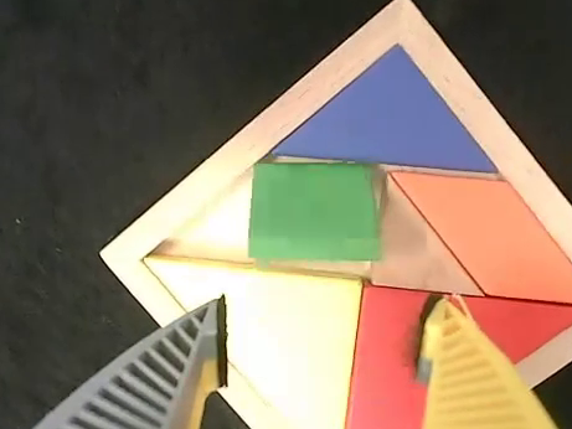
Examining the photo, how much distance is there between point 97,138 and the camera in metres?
0.18

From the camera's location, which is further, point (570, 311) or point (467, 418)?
point (570, 311)

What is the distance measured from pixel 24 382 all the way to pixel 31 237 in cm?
5.1

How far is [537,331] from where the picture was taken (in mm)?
175

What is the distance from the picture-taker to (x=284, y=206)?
158 millimetres

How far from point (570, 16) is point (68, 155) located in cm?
15.6

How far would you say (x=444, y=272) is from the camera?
17.3 centimetres

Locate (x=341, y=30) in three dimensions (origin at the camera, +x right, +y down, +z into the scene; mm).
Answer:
(16, -55, 171)

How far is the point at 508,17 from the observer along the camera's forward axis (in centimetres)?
17.0

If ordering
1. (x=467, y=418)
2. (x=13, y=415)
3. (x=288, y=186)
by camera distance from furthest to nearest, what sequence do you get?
(x=13, y=415) → (x=288, y=186) → (x=467, y=418)

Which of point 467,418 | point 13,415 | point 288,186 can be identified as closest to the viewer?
point 467,418

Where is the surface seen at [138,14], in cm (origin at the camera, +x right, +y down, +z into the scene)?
(-4.5, -6.1, 17.1)

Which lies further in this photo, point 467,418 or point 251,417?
point 251,417

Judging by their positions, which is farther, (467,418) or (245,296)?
(245,296)

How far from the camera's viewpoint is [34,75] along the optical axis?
6.84 inches

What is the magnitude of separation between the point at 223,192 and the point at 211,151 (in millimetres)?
14

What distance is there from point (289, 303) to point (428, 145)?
0.208ft

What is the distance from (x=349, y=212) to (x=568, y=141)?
0.07 meters

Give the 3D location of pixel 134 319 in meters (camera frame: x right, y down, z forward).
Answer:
(-0.050, 0.035, 0.184)

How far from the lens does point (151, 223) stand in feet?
0.57

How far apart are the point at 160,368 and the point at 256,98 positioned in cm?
9.7

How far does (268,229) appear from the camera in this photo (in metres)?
0.15

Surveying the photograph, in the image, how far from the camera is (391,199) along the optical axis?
0.559 ft
